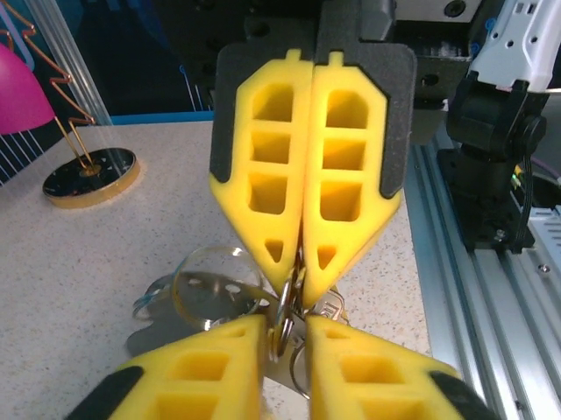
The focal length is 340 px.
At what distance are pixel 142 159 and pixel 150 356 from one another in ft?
2.03

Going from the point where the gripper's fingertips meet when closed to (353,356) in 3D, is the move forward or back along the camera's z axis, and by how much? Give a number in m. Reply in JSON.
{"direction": "back", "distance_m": 0.023}

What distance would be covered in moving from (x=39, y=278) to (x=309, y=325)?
466 millimetres

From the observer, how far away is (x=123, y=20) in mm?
689

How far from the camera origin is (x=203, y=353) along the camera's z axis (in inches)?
2.81

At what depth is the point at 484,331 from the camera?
0.997 ft

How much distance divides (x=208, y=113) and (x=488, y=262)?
636mm

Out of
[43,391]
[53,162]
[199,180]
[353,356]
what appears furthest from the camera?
[53,162]

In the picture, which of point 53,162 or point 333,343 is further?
point 53,162

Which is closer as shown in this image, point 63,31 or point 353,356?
point 353,356

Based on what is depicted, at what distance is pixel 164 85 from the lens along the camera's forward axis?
30.28 inches

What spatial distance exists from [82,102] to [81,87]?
0.04 meters

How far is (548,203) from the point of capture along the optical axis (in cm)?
41.7

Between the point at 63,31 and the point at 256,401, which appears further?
the point at 63,31

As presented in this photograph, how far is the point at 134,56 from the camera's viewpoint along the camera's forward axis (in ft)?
2.42

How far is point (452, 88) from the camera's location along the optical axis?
4.79 inches

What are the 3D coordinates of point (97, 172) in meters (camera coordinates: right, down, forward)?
(-0.309, -0.062, 0.572)

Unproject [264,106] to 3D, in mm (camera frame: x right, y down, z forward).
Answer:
(-4, -28, 93)

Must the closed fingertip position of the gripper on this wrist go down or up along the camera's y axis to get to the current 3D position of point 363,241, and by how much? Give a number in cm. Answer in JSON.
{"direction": "up", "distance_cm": 2.6}

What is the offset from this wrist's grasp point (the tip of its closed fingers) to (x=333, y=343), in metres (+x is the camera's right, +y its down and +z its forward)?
(0.010, -0.005, -0.019)

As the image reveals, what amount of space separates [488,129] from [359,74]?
329 millimetres

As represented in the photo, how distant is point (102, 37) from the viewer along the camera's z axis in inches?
28.34

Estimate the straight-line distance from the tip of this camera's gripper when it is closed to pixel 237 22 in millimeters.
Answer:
93

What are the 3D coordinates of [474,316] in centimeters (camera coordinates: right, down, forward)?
(18.3, 10.1, 31.8)

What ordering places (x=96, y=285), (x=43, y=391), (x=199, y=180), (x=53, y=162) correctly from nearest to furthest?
(x=43, y=391) < (x=96, y=285) < (x=199, y=180) < (x=53, y=162)

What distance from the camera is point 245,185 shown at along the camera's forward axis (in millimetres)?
89

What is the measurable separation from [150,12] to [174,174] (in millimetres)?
355
